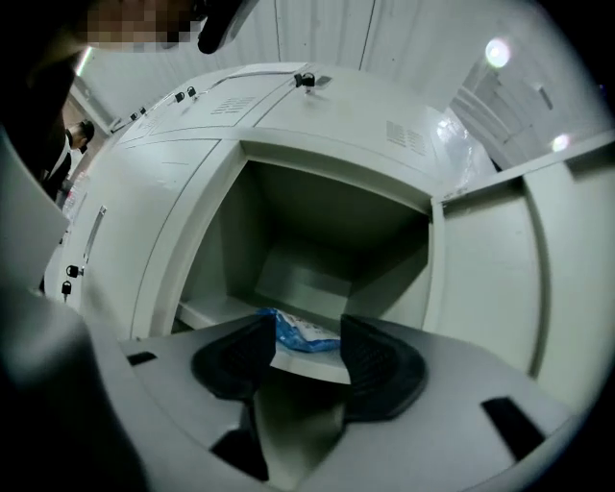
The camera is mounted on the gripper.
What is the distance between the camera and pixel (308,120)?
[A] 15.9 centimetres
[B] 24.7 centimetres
A

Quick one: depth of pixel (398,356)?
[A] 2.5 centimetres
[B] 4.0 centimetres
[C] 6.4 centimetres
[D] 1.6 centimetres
B

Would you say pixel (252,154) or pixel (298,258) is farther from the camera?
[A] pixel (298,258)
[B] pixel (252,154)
A

